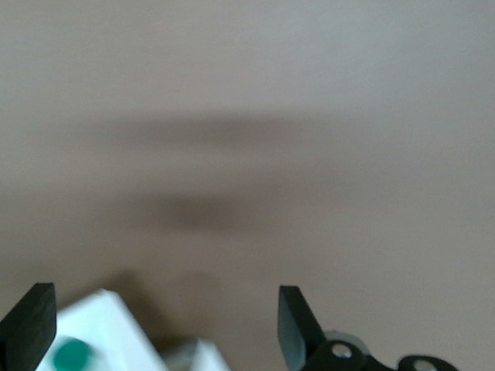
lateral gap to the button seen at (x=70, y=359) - 0.103 m to the left
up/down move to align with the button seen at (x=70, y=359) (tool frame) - 0.150 m down
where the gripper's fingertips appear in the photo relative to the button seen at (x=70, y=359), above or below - above
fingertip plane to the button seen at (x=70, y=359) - 0.180 m
